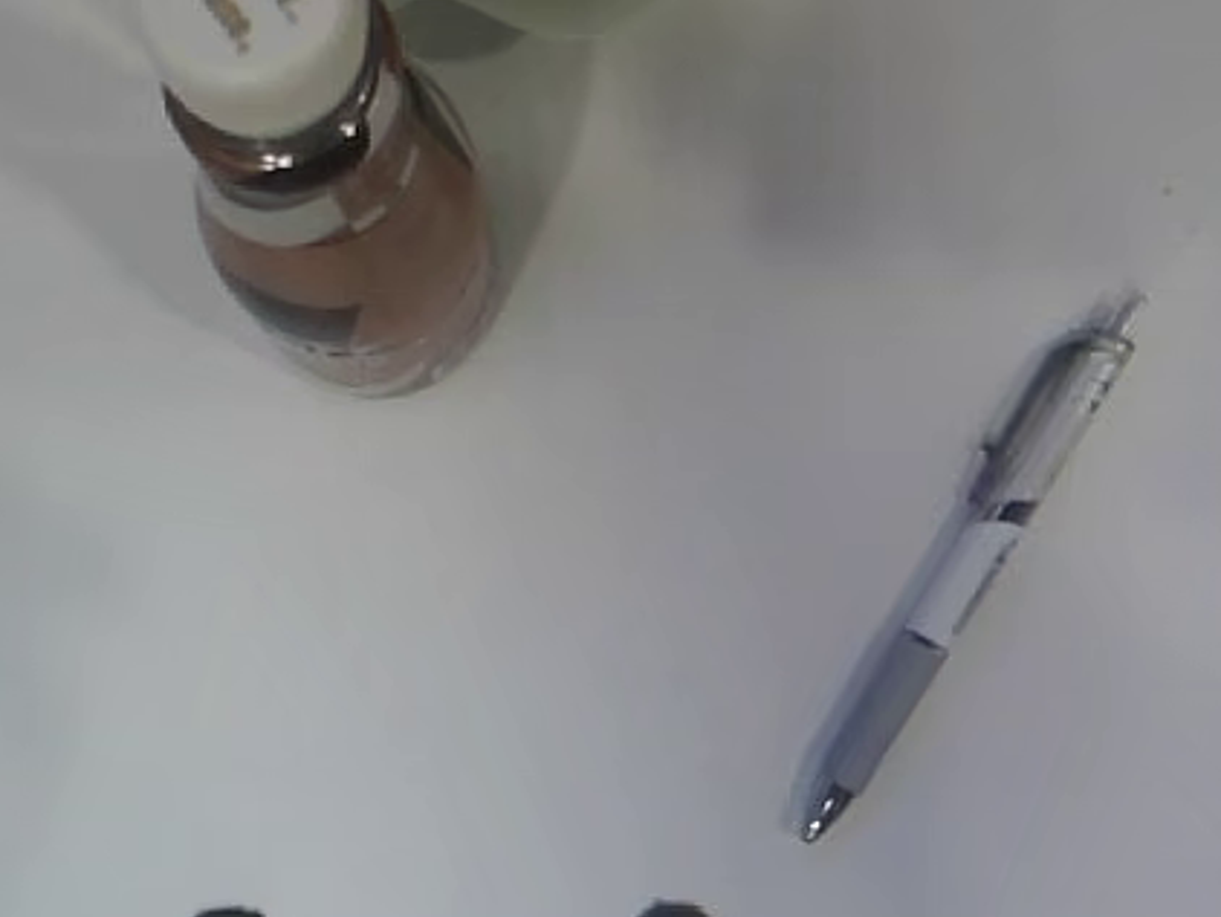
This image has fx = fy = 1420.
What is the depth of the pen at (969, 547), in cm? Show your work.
Real span: about 14.7 cm
Endpoints: (802, 824), (1123, 295)
Span in pixels = sqrt((1123 - 802)^2 + (824 - 295)^2) = 619 px
Depth = focal length * real span / span in pixels = 1420 * 14.7 / 619 = 33.7 cm
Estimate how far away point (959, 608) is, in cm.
33.7
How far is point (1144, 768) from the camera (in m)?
0.341
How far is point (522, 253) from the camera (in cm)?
35.6
